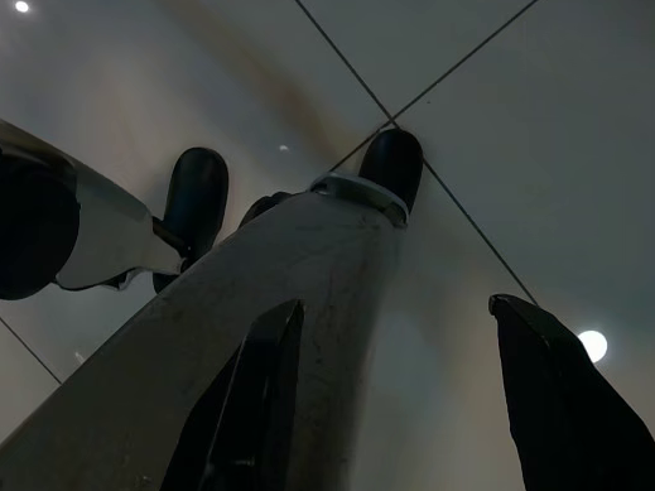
**Estimate how far from the lens the surface at x=547, y=342 is. Use mm.**
88

**From this vantage point, how far off is the surface at x=100, y=237, in mm?**
394

**how far apart the surface at x=112, y=105 and the surface at x=279, y=405
Use mm.**
629

**What's the depth to the surface at x=511, y=195, in mm?**
579

**How far is the surface at x=179, y=255 to the surface at x=100, y=237, in mm?**
159

**please estimate depth for the surface at x=279, y=405
Use mm.**
84

